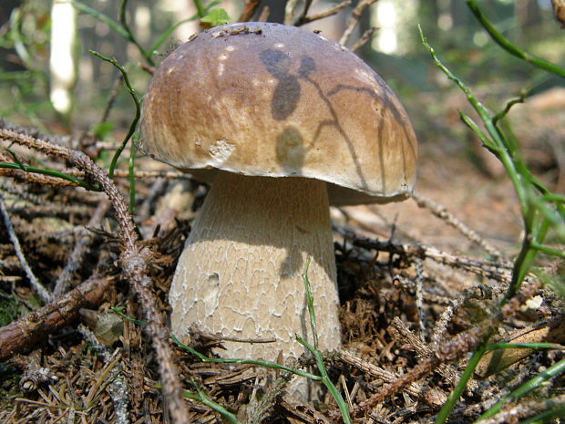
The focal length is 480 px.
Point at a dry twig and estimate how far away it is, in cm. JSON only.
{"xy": [78, 251], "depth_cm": 20.4}
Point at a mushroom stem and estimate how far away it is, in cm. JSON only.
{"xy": [259, 266], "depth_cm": 17.8}
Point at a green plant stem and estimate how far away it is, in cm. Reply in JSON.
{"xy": [243, 361], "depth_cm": 14.3}
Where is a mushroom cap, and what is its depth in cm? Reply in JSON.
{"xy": [280, 112], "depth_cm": 15.1}
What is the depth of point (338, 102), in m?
0.156
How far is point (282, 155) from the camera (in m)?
0.151
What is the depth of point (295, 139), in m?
0.151
